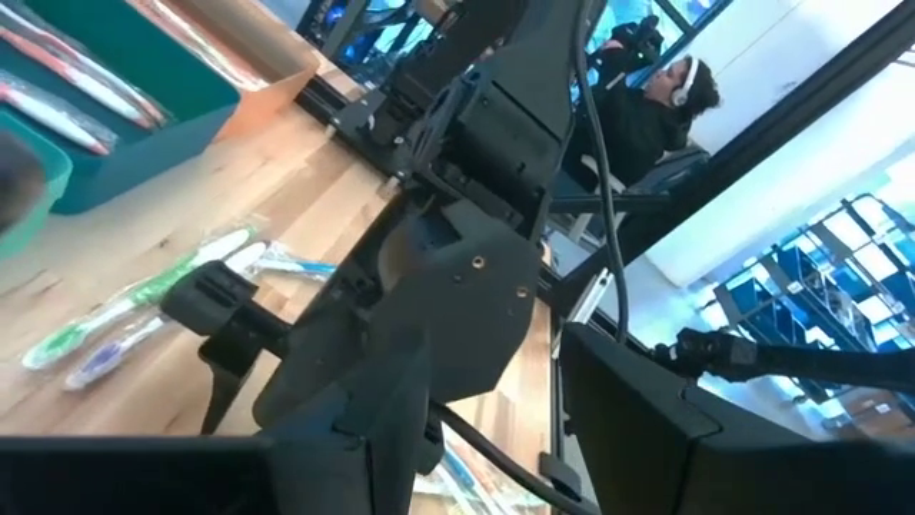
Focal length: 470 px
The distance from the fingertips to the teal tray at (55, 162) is 31.5 cm.
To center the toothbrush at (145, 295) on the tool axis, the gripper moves 23.1 cm left and 7.6 cm down.
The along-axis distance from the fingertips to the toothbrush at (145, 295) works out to 19.6 cm.
